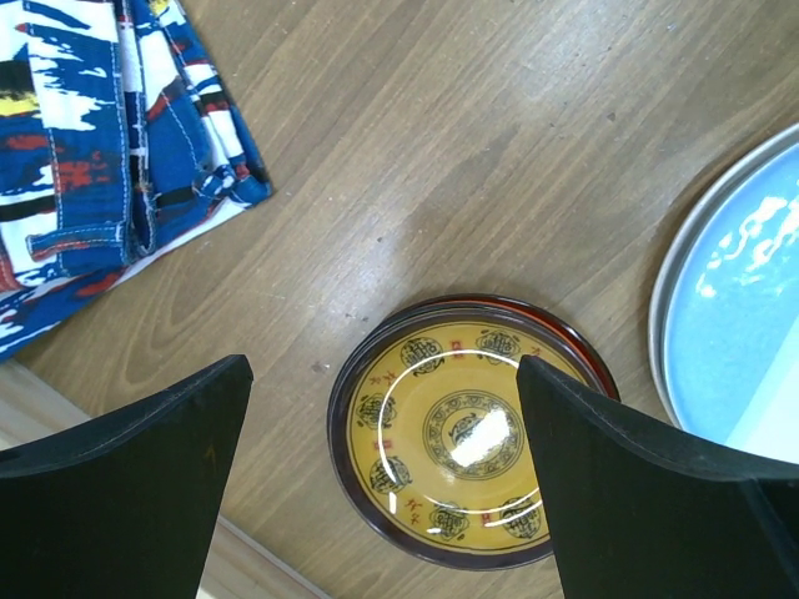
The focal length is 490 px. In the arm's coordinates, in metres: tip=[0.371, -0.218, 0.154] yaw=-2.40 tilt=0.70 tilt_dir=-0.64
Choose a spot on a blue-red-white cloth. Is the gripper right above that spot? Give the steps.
Blue-red-white cloth: at (129, 155)
Spot straight below the gripper: (423, 303)
Offset right in the picture ≈ -0.160 m
Offset up in the picture ≈ 0.077 m
Picture right, in the arm's axes = (cos(yaw), sin(yaw)) = (cos(-2.40), sin(-2.40)) = (-0.737, -0.675)
Picture up, in the arm's axes = (-sin(yaw), cos(yaw)) = (0.675, -0.737)
Move = offset right × picture right + offset up × picture up = -0.160 × (-0.737, -0.675) + 0.077 × (0.675, -0.737) = (0.170, 0.051) m
New position = tip + move = (0.371, -0.218) + (0.170, 0.051) = (0.541, -0.167) m
Distance to move = √(0.170² + 0.051²) = 0.177 m
Lined up (within 0.02 m)? 0.177 ≥ 0.02, so no
